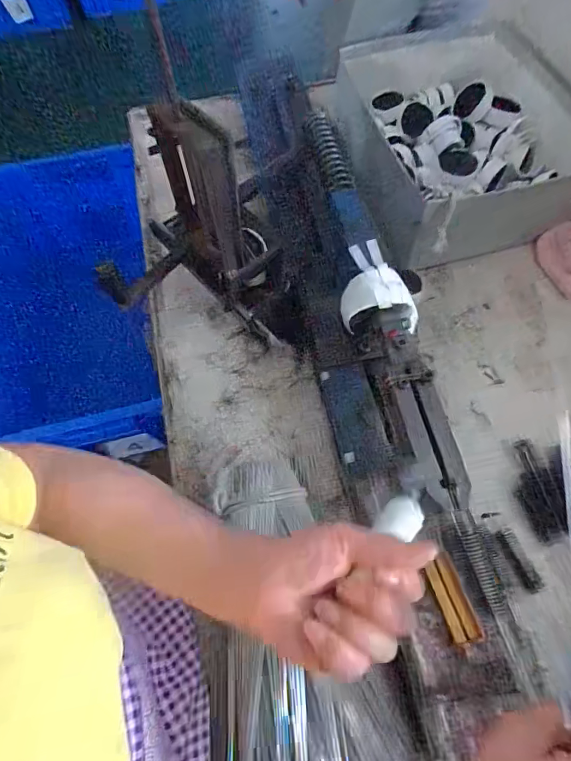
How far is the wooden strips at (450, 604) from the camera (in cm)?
38.3
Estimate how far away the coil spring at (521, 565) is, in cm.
43.0
